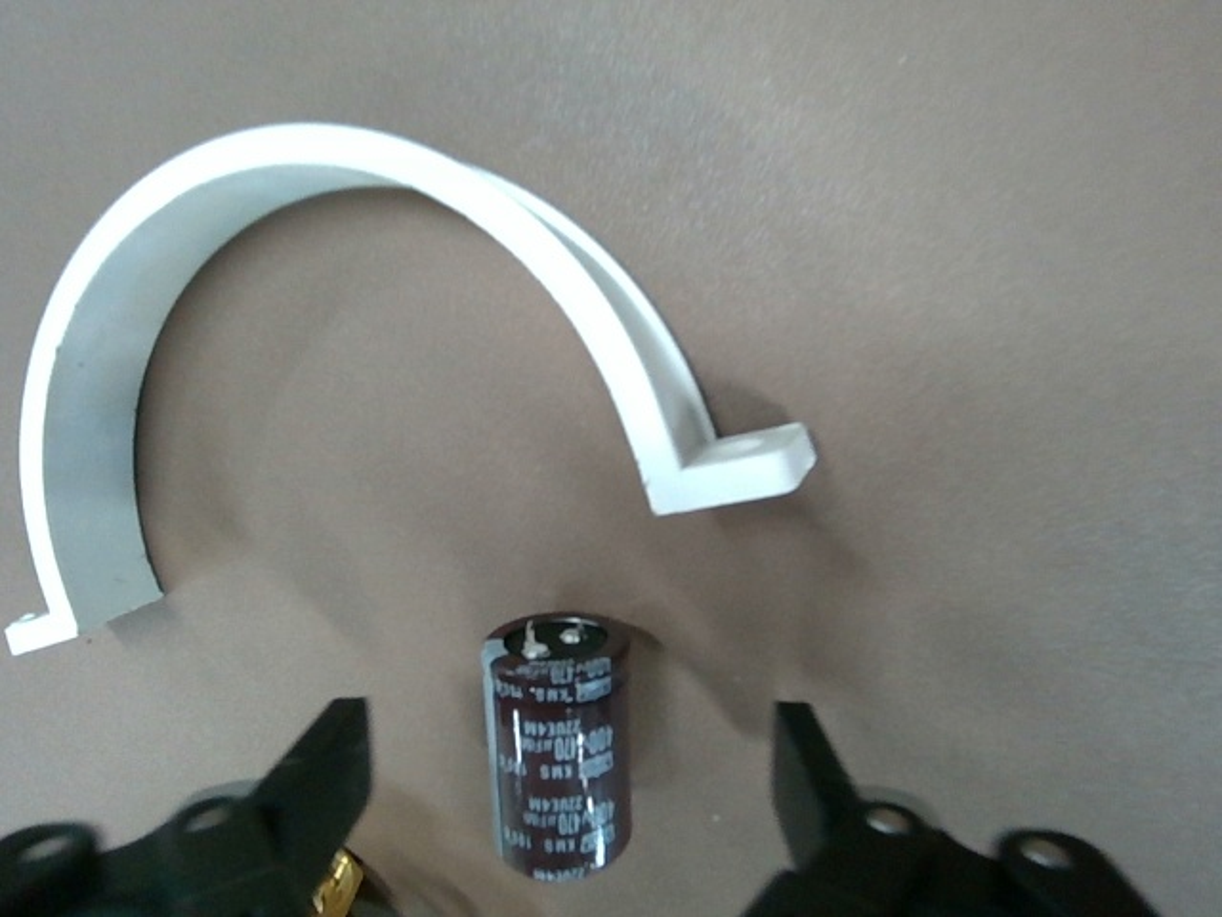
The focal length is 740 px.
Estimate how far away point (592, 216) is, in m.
0.15
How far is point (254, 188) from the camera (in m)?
0.15
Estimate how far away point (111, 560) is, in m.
0.19
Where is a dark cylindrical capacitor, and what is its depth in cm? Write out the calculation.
Position in the image: (554, 667)
Opposite edges: (556, 614), (558, 879)
Size in pixels = √((558 − 556)² + (879 − 614)²) = 265 px
Actual size ≈ 5.2 cm
Distance = focal length × actual size / size in pixels = 740 × 5.2 / 265 = 14.5 cm
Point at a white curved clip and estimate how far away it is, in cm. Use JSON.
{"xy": [121, 285], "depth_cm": 16.3}
